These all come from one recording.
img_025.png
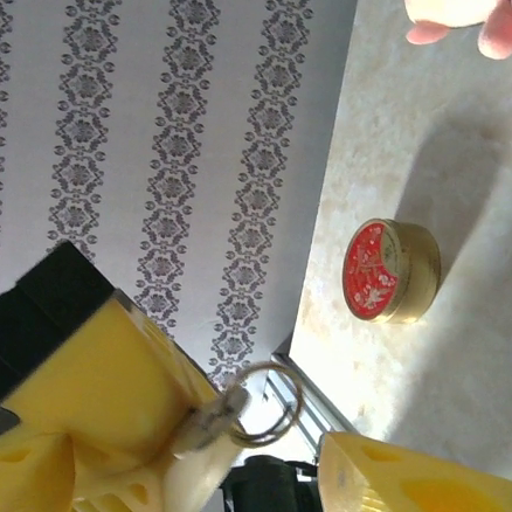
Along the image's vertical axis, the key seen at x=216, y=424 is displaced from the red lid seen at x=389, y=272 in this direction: down.
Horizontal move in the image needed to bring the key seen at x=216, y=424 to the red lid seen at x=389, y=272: right.
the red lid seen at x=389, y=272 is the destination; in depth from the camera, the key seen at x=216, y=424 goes farther
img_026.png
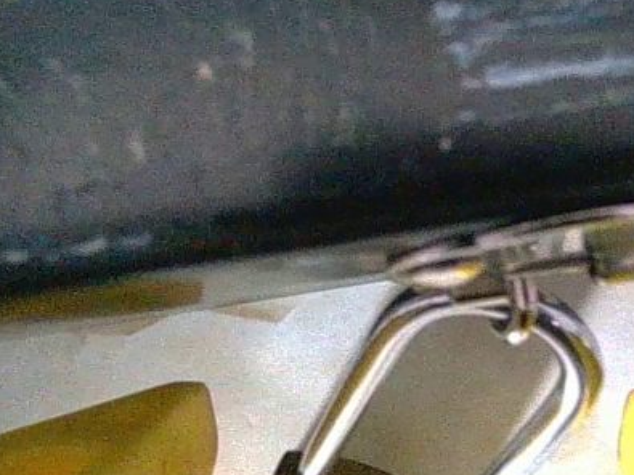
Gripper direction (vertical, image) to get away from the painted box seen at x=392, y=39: down.
